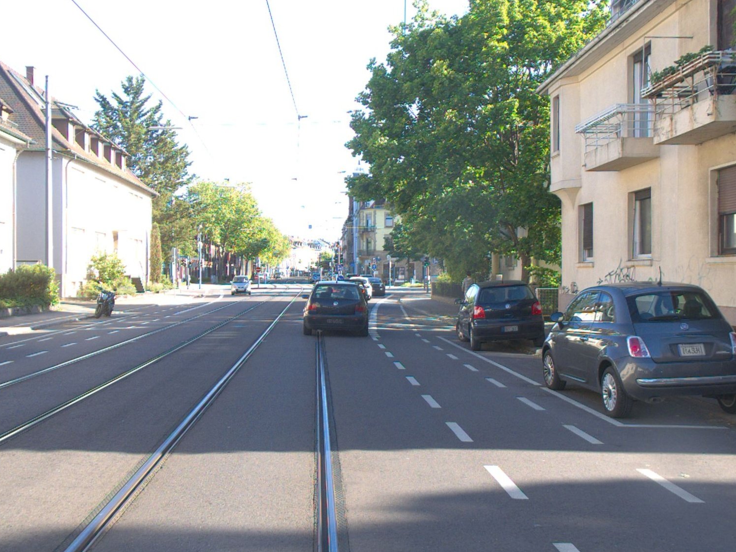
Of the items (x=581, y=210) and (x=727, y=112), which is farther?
(x=581, y=210)

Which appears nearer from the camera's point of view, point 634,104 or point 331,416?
point 331,416

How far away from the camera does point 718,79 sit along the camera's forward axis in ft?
48.6

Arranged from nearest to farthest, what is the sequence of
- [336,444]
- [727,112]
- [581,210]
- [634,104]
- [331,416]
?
[336,444]
[331,416]
[727,112]
[634,104]
[581,210]

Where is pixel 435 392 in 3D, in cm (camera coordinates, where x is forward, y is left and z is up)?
(1082, -91, -152)

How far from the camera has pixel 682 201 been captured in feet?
52.6

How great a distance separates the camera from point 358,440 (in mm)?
7391

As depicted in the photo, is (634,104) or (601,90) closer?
(634,104)

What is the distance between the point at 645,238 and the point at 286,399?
12.0 meters

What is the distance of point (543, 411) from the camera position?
9.43 m

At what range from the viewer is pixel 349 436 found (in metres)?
7.73

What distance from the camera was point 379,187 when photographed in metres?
29.2

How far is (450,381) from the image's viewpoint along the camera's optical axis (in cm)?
1183

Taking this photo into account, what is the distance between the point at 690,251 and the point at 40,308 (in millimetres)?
25174

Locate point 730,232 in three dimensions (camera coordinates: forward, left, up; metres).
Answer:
(14.90, -6.69, 0.78)

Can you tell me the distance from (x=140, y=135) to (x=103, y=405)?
59934mm

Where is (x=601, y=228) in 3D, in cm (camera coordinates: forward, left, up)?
(2057, -598, 115)

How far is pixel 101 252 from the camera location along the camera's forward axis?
148 feet

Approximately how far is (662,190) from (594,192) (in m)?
4.11

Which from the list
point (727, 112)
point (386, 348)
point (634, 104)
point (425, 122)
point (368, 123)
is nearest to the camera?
point (727, 112)

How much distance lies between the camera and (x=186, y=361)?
47.1 feet

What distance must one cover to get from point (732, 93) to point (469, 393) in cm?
794

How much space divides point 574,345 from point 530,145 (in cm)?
1504
